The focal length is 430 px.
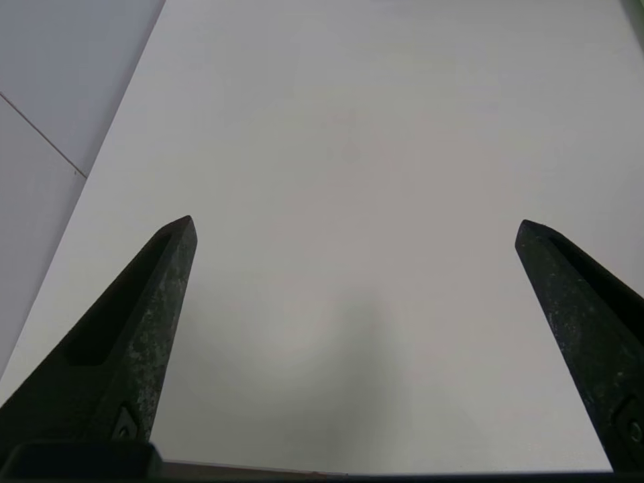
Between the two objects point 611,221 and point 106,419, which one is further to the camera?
point 611,221

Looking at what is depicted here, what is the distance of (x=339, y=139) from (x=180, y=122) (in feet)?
0.447

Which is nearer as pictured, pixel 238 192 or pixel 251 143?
pixel 238 192

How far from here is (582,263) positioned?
0.322 feet

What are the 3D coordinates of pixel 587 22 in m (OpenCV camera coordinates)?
(0.202, -0.166, 0.323)

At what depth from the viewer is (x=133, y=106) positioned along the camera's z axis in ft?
1.231

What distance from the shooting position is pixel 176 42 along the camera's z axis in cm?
41.5

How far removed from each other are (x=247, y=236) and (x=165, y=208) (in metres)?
0.070

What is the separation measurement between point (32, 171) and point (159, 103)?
0.119 meters

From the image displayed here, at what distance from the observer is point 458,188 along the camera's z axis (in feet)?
0.882

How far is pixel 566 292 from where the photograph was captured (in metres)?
0.099

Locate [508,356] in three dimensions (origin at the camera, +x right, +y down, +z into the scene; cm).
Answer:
(9.3, 5.7, 21.3)

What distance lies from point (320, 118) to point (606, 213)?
0.648 ft

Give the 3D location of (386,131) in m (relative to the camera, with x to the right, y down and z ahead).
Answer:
(0.045, -0.077, 0.305)

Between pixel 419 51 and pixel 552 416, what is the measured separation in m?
0.276

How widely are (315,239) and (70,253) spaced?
6.87 inches

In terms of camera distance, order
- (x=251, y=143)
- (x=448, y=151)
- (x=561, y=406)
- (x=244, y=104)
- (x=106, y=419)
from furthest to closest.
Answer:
(x=244, y=104)
(x=251, y=143)
(x=448, y=151)
(x=561, y=406)
(x=106, y=419)

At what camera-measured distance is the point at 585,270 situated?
0.097 metres

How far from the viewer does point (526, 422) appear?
197 millimetres

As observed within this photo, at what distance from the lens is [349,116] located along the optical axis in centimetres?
31.9

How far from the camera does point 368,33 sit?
0.366 m

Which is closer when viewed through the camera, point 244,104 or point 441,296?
point 441,296

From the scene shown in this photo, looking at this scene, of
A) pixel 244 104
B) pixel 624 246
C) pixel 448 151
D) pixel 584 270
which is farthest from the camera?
pixel 244 104
